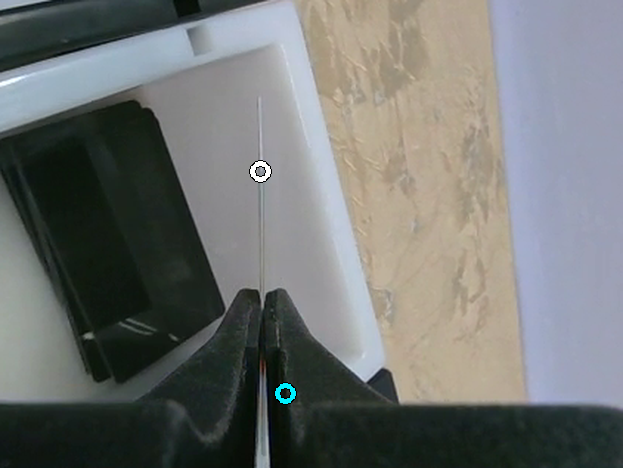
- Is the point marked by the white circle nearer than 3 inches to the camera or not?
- No.
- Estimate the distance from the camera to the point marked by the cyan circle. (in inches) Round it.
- Roughly 3 inches.
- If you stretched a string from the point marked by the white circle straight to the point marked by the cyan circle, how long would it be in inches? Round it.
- Roughly 4 inches.
